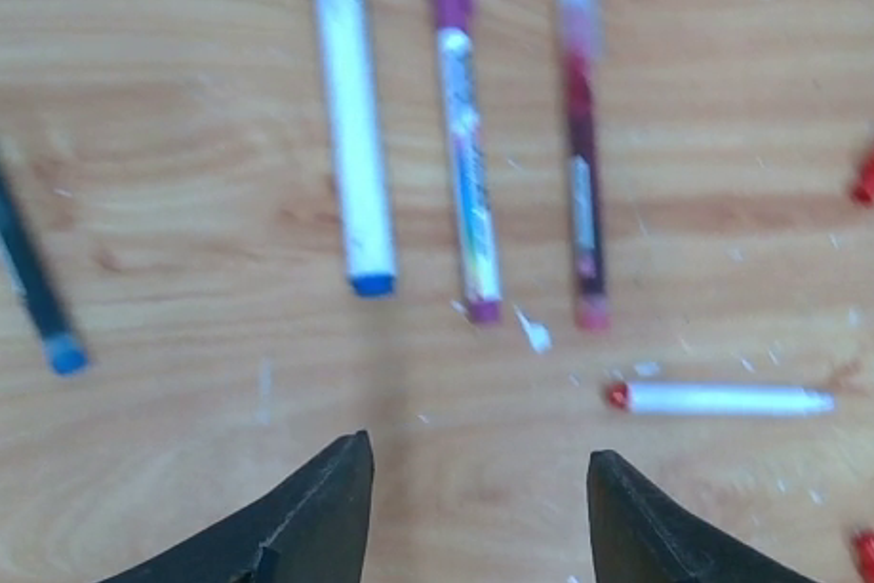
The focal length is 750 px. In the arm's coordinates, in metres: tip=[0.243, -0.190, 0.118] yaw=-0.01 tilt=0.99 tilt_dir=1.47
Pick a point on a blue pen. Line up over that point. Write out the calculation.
Blue pen: pixel (8, 233)
Spot straight below the gripper: (435, 456)
Gap right in the picture ≈ -0.138 m
Gap up in the picture ≈ 0.067 m
Picture right, in the arm's axes = (cos(yaw), sin(yaw)) = (cos(-0.01), sin(-0.01)) = (1.000, -0.010)
Picture up, in the arm's axes = (-sin(yaw), cos(yaw)) = (0.010, 1.000)
Move = gap right × picture right + gap up × picture up = -0.138 × (1.000, -0.010) + 0.067 × (0.010, 1.000) = (-0.137, 0.068) m
Target = tip + move = (0.243, -0.190) + (-0.137, 0.068) = (0.106, -0.122) m
Length of the move = √((-0.137)² + 0.068²) = 0.153 m
Lined up before moving (within 0.02 m)? 0.153 ≥ 0.02, so no
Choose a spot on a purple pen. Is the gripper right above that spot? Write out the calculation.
Purple pen: pixel (465, 138)
Spot straight below the gripper: (435, 456)
Gap right in the picture ≈ 0.006 m
Gap up in the picture ≈ 0.107 m
Picture right, in the arm's axes = (cos(yaw), sin(yaw)) = (cos(-0.01), sin(-0.01)) = (1.000, -0.010)
Picture up, in the arm's axes = (-sin(yaw), cos(yaw)) = (0.010, 1.000)
Move = gap right × picture right + gap up × picture up = 0.006 × (1.000, -0.010) + 0.107 × (0.010, 1.000) = (0.007, 0.107) m
Target = tip + move = (0.243, -0.190) + (0.007, 0.107) = (0.250, -0.083) m
Length of the move = √(0.007² + 0.107²) = 0.107 m
Lined up (within 0.02 m)? 0.107 ≥ 0.02, so no
